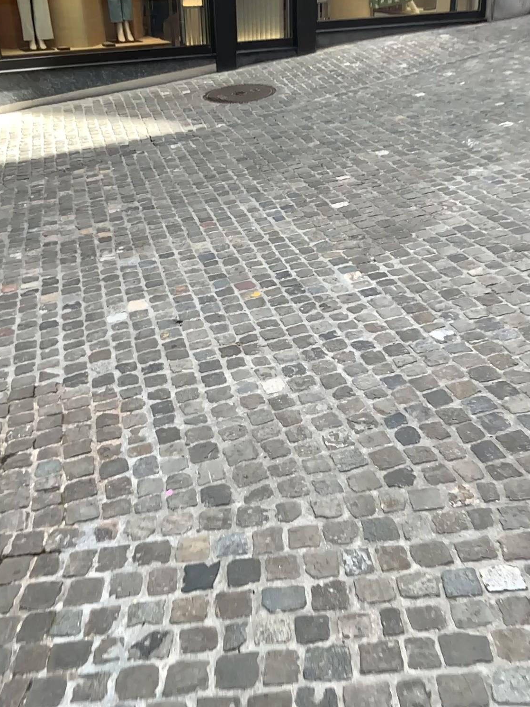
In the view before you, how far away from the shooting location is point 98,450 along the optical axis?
2.58 metres

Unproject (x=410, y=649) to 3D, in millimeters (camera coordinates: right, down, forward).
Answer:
(328, 664, 1709)

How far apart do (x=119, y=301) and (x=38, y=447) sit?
117cm

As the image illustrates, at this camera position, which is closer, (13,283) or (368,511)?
(368,511)

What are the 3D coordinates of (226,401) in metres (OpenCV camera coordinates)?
(-0.14, 0.17, 2.74)

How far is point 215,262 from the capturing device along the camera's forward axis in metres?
3.95

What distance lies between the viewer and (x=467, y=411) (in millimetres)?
2504

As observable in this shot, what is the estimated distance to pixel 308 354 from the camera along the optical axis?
2.97 metres

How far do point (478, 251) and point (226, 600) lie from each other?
7.66 feet

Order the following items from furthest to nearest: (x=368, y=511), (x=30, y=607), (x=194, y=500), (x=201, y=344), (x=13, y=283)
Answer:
(x=13, y=283), (x=201, y=344), (x=194, y=500), (x=368, y=511), (x=30, y=607)

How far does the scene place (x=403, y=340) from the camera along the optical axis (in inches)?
117

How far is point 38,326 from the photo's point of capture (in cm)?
353

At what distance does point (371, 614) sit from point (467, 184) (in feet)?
10.8

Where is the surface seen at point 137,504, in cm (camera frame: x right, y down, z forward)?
(-38, 45, 231)

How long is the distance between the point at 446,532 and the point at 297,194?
3090 mm

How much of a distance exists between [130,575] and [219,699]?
1.60ft

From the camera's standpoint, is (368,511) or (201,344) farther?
(201,344)

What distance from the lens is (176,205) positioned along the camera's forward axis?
4869mm

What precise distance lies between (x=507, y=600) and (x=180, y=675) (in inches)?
30.8

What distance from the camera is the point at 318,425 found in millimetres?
2540

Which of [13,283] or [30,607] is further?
[13,283]

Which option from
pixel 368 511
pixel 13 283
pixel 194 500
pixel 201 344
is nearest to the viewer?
pixel 368 511

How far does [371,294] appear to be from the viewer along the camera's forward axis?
133 inches
